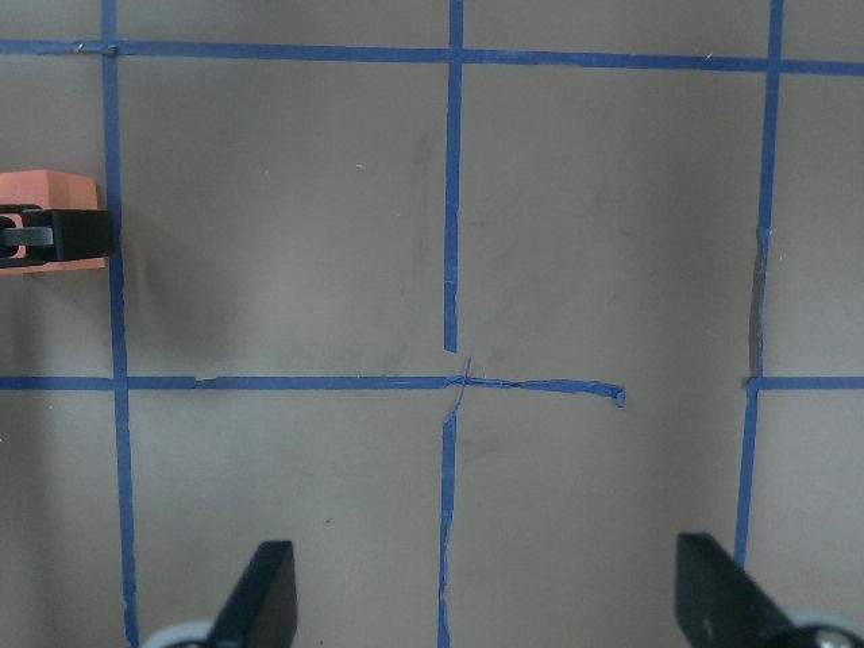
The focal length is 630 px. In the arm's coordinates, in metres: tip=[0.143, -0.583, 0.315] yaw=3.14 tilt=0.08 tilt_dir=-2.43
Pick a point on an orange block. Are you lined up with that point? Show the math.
Orange block: pixel (51, 189)
Going straight down, the gripper lands at: (430, 381)
Offset right in the image ≈ -0.236 m
Offset up in the image ≈ 0.137 m
Image right, in the arm's axes = (cos(yaw), sin(yaw)) = (cos(3.14), sin(3.14)) = (-1.000, 0.002)
Image up, in the arm's axes = (-sin(yaw), cos(yaw)) = (-0.002, -1.000)
Move = offset right × image right + offset up × image up = -0.236 × (-1.000, 0.002) + 0.137 × (-0.002, -1.000) = (0.236, -0.137) m
Goal = tip + move = (0.143, -0.583) + (0.236, -0.137) = (0.379, -0.720) m
Length of the move = √(0.236² + (-0.137)²) = 0.273 m
Lined up (within 0.02 m)? 0.273 ≥ 0.02, so no
